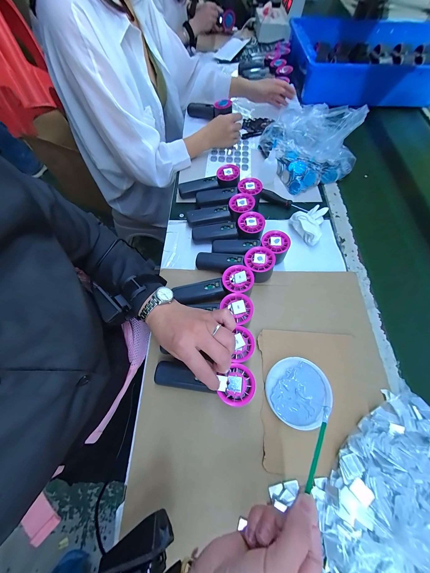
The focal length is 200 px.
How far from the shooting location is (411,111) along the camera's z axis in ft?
2.381

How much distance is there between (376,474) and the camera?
269mm

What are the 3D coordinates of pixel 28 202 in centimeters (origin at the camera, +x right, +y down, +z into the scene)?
(-16.2, -7.3, 17.5)

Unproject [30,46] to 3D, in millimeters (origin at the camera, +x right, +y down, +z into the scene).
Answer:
(-837, -1092, 920)

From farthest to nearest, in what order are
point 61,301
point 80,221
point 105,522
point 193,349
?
point 105,522 → point 80,221 → point 193,349 → point 61,301

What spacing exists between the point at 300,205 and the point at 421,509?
545mm

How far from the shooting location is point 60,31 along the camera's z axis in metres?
0.358

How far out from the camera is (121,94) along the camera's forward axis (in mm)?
435

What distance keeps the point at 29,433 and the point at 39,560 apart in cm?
118.3

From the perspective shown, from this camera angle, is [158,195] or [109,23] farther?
[158,195]

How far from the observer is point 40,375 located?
175mm

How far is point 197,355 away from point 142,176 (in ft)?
1.627

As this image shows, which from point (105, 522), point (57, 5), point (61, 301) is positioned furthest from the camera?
point (105, 522)

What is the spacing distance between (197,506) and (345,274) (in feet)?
1.525

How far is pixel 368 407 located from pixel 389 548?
0.489 ft

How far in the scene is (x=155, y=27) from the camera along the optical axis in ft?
1.804

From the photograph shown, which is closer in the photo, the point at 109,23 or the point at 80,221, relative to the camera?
the point at 80,221

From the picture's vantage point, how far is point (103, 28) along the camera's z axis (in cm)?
39.3

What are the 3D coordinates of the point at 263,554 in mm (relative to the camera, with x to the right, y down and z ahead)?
(41, 229, 172)

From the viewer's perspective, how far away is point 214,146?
23.76 inches

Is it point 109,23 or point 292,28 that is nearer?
point 109,23

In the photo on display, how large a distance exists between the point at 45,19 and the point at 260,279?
0.621 meters

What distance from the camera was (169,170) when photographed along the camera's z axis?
0.531m
